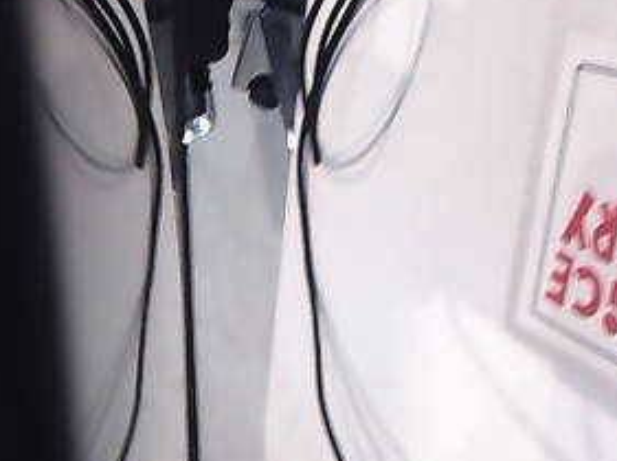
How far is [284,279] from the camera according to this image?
519 millimetres

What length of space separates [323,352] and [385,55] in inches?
5.66

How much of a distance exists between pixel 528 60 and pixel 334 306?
0.167 m

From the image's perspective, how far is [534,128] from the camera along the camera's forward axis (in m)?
0.336

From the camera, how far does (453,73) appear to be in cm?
38.2

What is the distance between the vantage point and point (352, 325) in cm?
45.3

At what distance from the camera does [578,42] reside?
298 mm

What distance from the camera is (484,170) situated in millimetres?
363

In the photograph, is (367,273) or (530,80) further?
(367,273)

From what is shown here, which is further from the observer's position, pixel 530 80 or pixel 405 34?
pixel 405 34

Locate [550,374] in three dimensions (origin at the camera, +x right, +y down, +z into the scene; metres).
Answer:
(0.078, 0.047, 0.329)

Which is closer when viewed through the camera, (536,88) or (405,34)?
(536,88)

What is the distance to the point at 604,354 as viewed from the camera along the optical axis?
0.290 meters

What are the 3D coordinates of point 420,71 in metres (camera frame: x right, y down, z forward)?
(0.044, -0.063, 0.402)

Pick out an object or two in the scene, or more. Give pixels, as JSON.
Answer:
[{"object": "slack cord", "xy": [330, 429]}]

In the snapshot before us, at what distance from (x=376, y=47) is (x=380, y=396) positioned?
5.89 inches

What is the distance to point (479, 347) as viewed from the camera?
365 millimetres

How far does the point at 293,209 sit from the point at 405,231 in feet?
0.351
